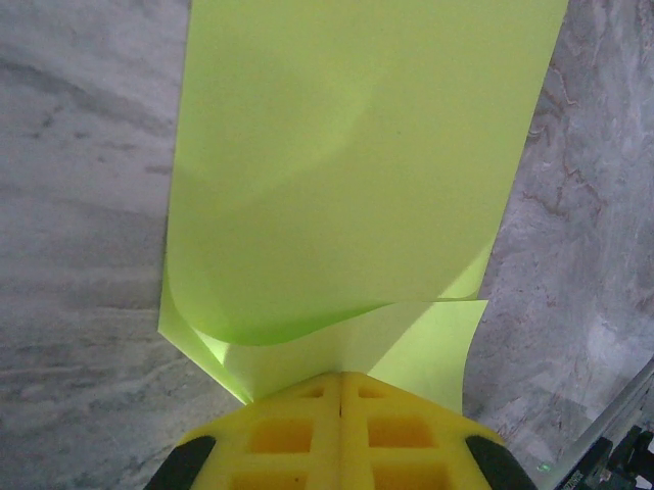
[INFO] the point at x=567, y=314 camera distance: 7.8 in.
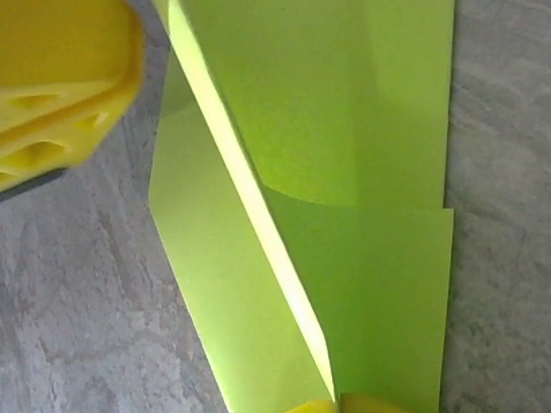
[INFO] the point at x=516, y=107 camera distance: 3.3 in.
